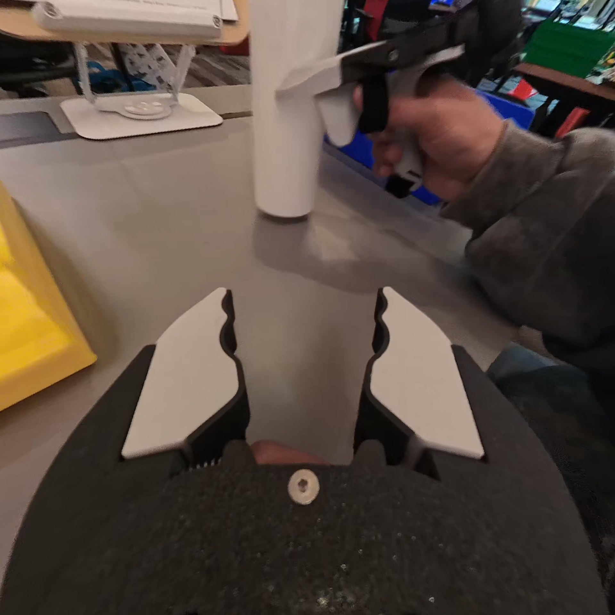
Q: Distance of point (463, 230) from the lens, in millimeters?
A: 358 mm
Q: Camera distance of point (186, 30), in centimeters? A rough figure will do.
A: 34 cm
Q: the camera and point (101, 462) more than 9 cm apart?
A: nope
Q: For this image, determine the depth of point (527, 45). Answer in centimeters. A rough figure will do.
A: 113 cm
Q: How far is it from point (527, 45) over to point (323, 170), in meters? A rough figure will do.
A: 1.50 m
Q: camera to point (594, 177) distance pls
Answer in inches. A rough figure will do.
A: 7 in
